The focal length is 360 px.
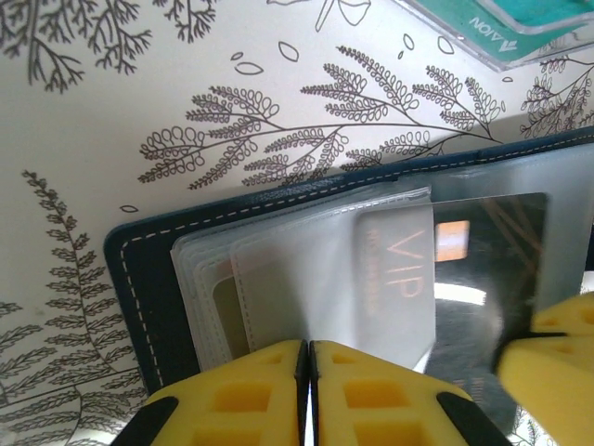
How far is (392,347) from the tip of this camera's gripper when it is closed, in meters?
0.027

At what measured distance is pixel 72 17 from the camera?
63 millimetres

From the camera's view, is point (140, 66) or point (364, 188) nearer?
point (140, 66)

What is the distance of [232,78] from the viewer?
0.254 feet

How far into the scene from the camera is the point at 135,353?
0.274 feet

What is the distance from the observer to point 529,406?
105 millimetres

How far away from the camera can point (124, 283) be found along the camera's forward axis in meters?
0.078

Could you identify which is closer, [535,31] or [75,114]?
[75,114]

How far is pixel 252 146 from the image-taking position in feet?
0.274

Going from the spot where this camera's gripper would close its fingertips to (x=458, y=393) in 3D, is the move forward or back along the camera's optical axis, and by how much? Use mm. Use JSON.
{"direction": "back", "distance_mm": 31}

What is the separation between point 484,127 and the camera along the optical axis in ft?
0.376

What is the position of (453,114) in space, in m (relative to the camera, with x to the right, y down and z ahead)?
(0.046, -0.032, 0.107)

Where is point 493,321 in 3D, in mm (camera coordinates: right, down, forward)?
(59, 30, 110)

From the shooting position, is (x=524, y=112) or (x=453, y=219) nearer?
(x=453, y=219)

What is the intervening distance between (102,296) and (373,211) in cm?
6.6

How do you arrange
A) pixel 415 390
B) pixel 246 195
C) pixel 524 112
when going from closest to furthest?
pixel 415 390, pixel 246 195, pixel 524 112

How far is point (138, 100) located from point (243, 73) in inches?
0.89

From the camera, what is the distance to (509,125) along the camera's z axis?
0.119m

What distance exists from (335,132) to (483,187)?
0.161 feet

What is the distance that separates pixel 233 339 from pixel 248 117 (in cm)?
5.1

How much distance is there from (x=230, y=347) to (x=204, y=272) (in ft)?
0.066

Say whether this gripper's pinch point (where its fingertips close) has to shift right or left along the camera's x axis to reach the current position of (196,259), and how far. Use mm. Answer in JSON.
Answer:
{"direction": "left", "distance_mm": 24}

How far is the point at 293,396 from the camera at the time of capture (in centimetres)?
6.3

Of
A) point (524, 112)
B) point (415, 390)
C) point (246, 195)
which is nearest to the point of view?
point (415, 390)

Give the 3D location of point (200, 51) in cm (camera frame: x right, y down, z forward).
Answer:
(-2.0, -3.5, 7.3)

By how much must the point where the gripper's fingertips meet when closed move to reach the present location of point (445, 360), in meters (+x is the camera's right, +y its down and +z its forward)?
(0.043, 0.008, 0.018)
